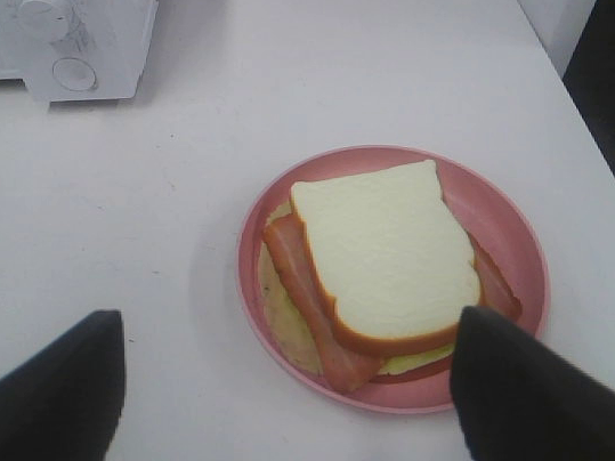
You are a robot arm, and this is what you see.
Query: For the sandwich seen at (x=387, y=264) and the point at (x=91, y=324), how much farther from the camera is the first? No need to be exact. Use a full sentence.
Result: Relative to the point at (x=91, y=324), the sandwich seen at (x=387, y=264) is further back by 255 millimeters.
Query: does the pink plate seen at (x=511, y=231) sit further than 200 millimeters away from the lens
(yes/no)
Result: yes
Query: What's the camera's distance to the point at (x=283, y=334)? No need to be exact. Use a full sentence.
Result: Relative to the camera, the point at (x=283, y=334) sits at a depth of 379 millimeters.
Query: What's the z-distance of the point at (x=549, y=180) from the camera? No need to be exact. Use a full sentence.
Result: The camera is separated from the point at (x=549, y=180) by 473 millimeters.
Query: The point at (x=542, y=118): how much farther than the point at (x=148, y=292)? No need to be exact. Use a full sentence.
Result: Along the optical axis, the point at (x=542, y=118) is offset behind the point at (x=148, y=292) by 111 millimeters.
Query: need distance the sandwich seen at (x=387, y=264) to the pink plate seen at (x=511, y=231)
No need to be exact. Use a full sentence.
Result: From the sandwich seen at (x=387, y=264) to the pink plate seen at (x=511, y=231) it is 109 millimeters.
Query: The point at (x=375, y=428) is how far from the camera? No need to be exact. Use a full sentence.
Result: From where the picture was taken, the point at (x=375, y=428) is about 352 millimeters away.
